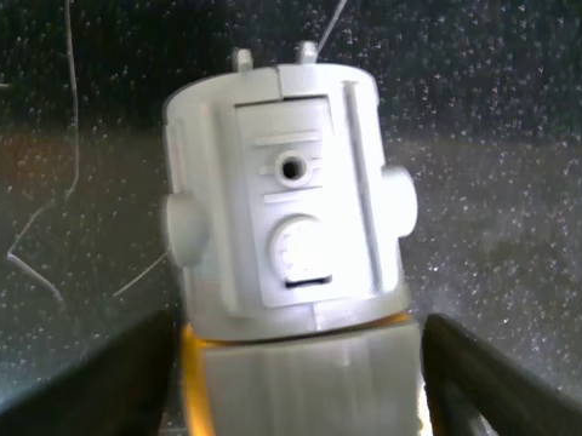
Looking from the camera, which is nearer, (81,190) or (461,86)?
(81,190)

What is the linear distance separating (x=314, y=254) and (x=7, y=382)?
0.120m

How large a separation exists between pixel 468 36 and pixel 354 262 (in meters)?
0.128

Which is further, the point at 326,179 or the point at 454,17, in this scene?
the point at 454,17

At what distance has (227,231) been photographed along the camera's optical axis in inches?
3.01

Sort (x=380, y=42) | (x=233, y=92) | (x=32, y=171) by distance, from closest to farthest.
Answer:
(x=233, y=92) < (x=32, y=171) < (x=380, y=42)

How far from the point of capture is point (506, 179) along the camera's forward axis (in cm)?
15.5

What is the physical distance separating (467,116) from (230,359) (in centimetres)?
13.2

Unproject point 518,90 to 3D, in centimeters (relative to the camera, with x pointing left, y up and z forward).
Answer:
(-9.1, 5.1, 16.0)

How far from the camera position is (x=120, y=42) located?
14.2 cm

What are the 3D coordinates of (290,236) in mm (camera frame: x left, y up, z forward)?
(0, -4, 75)

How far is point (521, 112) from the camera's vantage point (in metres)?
0.159

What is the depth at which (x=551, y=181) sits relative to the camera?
0.157 meters

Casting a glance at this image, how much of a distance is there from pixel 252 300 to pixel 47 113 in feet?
0.372

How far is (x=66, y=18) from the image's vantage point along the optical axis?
14.1 cm

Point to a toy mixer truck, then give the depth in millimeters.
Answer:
(284, 219), 77 millimeters

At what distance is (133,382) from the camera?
67 mm

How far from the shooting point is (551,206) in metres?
0.156
